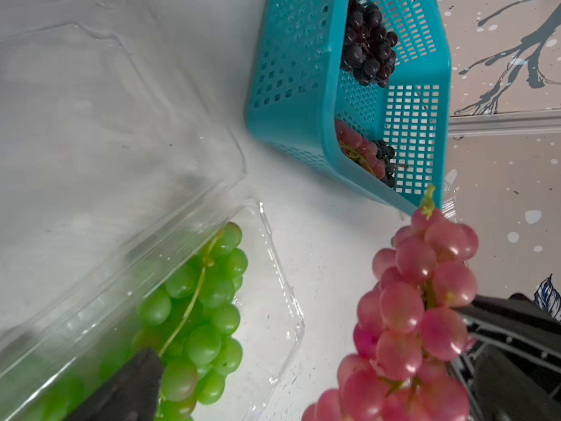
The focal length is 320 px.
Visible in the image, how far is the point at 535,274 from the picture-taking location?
25.73 inches

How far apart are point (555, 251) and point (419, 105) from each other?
47.1 cm

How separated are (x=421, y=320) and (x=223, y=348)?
0.12m

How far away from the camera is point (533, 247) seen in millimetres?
666

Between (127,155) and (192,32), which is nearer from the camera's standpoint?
(127,155)

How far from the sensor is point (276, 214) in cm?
31.9

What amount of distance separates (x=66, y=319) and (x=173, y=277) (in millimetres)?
56

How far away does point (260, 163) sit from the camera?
0.30 m

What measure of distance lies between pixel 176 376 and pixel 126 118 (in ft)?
0.45

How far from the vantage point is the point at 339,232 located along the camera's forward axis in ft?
1.39

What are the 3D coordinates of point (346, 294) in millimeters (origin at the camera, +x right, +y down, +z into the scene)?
(94, 108, 453)

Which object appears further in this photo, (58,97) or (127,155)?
(127,155)

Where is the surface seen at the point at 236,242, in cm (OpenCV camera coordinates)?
(-2.7, 1.8, 21.6)

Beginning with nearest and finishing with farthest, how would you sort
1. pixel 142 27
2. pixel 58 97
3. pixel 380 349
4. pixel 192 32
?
1. pixel 380 349
2. pixel 58 97
3. pixel 142 27
4. pixel 192 32

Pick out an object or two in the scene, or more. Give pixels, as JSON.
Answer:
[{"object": "clear lid", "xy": [33, 122]}]

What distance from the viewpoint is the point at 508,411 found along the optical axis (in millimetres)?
78

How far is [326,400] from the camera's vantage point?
151 mm

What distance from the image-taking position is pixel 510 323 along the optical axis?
0.470 ft
